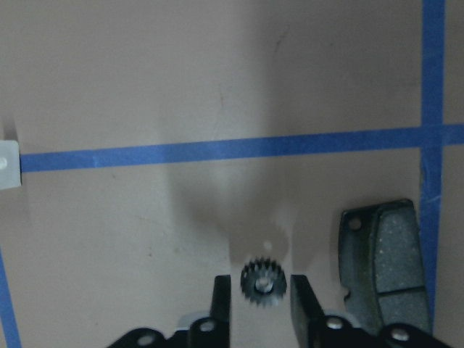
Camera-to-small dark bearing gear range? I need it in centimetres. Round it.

18

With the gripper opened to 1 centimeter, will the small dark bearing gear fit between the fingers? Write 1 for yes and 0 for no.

0

